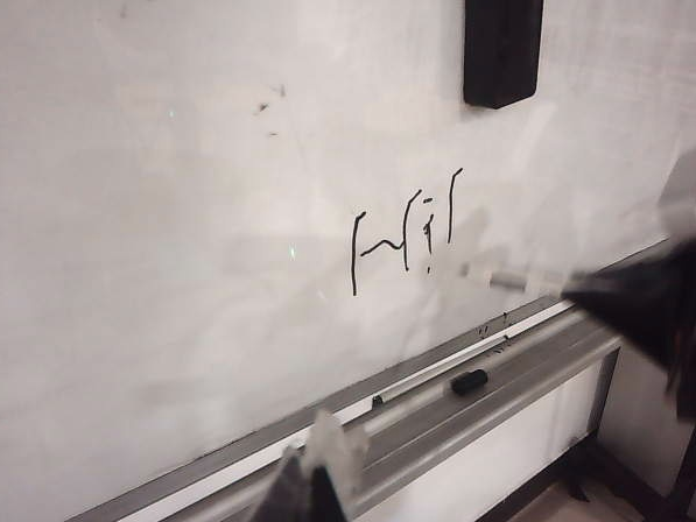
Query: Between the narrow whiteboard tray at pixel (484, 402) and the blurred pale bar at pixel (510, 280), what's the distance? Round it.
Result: Roughly 0.12 m.
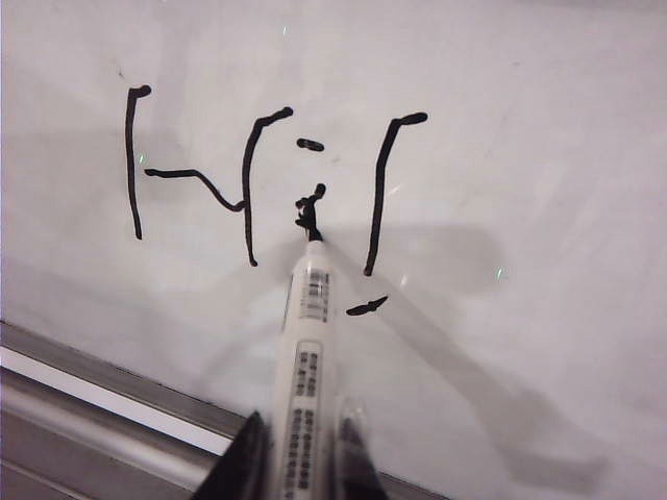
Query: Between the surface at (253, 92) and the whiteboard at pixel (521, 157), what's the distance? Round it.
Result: Roughly 0.09 m.
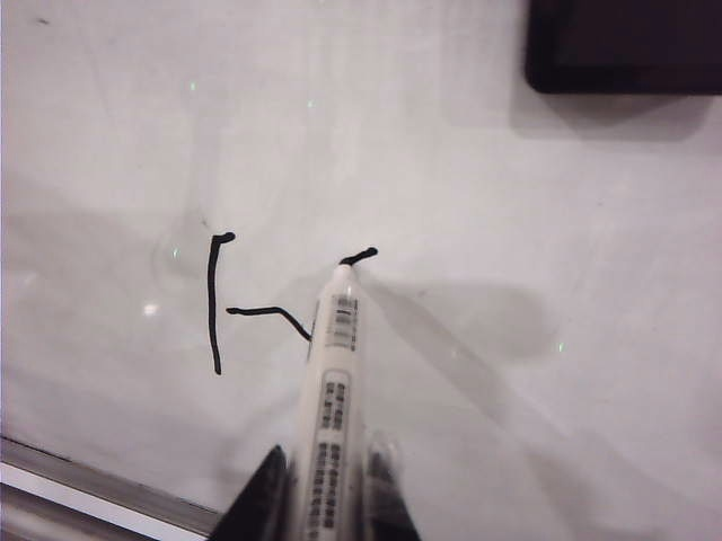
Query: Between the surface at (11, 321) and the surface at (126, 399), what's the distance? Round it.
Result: Roughly 0.06 m.
